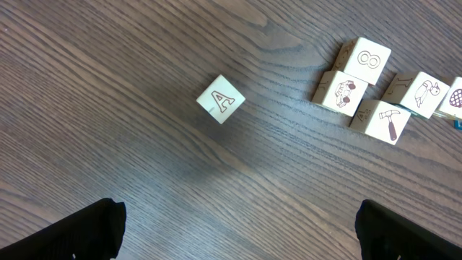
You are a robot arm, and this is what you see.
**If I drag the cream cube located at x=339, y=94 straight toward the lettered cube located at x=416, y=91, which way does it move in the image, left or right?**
right

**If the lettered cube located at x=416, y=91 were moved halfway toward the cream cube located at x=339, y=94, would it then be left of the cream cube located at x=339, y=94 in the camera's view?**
no

